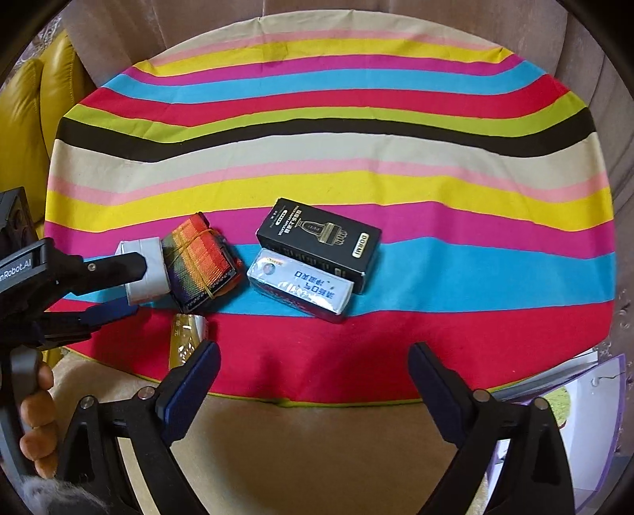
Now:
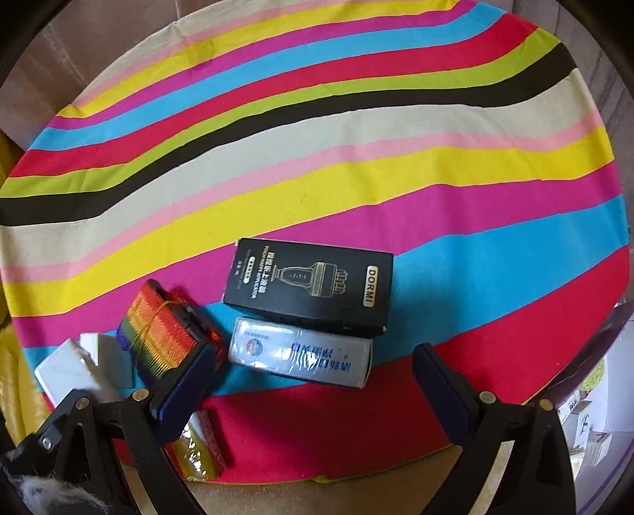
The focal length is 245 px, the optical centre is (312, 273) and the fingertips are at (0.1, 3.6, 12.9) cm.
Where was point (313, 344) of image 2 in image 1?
[311, 274]
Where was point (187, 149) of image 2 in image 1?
[246, 131]
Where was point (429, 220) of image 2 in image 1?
[420, 224]
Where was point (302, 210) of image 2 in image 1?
[327, 196]
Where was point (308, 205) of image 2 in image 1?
[332, 194]
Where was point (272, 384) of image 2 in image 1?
[268, 311]
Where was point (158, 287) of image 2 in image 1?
[204, 218]
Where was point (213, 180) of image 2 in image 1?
[263, 159]
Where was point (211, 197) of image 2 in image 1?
[259, 171]
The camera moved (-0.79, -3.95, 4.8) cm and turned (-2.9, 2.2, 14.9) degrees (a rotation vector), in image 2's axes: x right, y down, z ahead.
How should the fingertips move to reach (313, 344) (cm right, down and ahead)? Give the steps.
Same point in image 1: (311, 274)
Lens distortion: small
Corrected for the turn = (311, 274) rotated by (2.9, -2.2, -14.9) degrees = (300, 263)
Parallax in y = 263 - 344 = -81 px
Pixels from centre = 263 - 273 = -10 px
Depth = (focal length · move down - pixels from centre · move ahead) / parallax = (245 · (-3.95) - (-10) · 4.8) / (-81) = (-967.75 - (-48)) / (-81) = -919.75 / (-81) = 11.4 cm
Right of the camera = (x - centre x) · depth / focal length = (313 - 312) · 11.4 / 245 = 0.0 cm
Down from the camera = (y - centre y) · depth / focal length = (344 - 273) · 11.4 / 245 = 3.3 cm
Offset = (right, down, depth) - fingertips = (0.0, 3.3, 11.4) - (0.1, 3.6, 12.9) = (-0.1, -0.3, -1.5) cm
Between the fingers? yes
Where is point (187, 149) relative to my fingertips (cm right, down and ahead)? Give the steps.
Same point in image 1: (246, 131)
Lens distortion: noticeable, but triangulation still works here
Corrected for the turn = (246, 131) rotated by (2.9, -2.2, -14.9) degrees = (196, 136)
Parallax in y = 136 - 149 = -13 px
Pixels from centre = 136 - 273 = -137 px
Depth = (focal length · move down - pixels from centre · move ahead) / parallax = (245 · (-3.95) - (-137) · 4.8) / (-13) = (-967.75 - (-657.6)) / (-13) = -310.15 / (-13) = 23.9 cm
Right of the camera ≈ -15.1 cm
Down from the camera ≈ -15.0 cm
Offset = (right, down, depth) - fingertips = (-15.1, -15.0, 23.9) - (0.1, 3.6, 12.9) = (-15.2, -18.6, 11.0) cm
Between the fingers? no
